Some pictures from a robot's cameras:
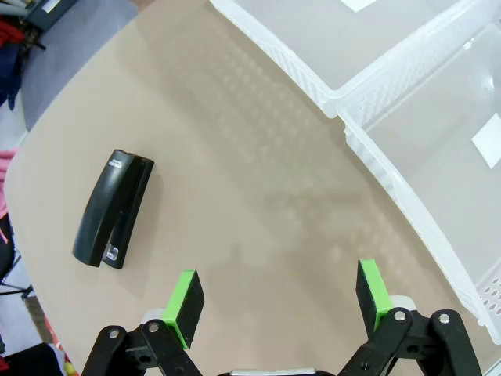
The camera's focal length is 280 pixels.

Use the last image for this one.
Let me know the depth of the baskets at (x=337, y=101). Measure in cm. 17.2
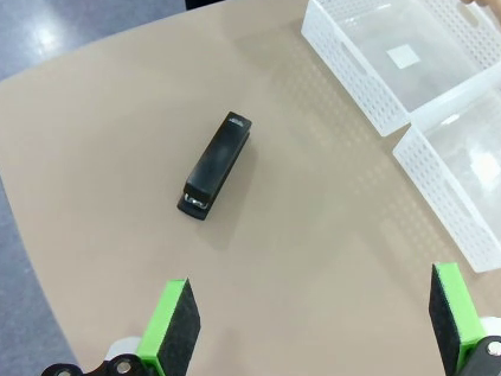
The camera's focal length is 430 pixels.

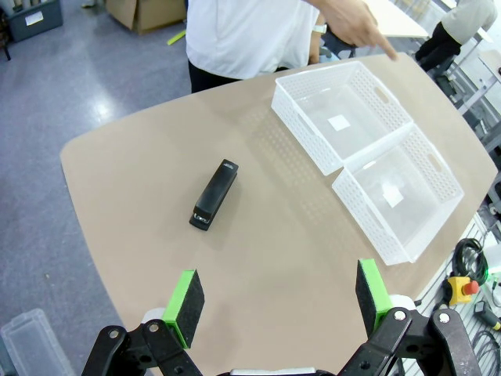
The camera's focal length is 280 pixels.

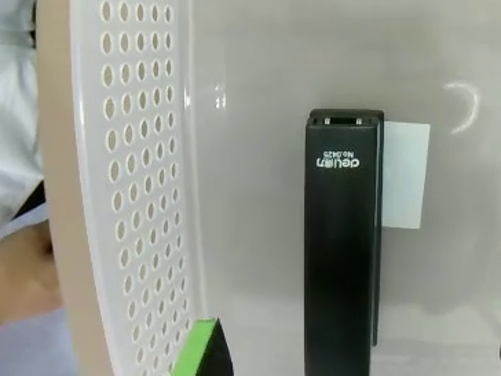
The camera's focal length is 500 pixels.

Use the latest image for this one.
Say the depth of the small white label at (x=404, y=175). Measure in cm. 22.0
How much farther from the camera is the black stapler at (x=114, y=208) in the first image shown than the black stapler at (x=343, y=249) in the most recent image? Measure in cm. 5.2
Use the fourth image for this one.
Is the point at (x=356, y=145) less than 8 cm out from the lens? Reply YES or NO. NO
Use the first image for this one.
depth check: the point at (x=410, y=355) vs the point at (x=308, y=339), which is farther point at (x=308, y=339)
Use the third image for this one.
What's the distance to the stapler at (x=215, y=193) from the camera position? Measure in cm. 42.1
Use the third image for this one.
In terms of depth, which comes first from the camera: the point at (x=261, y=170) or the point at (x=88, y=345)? point at (x=261, y=170)
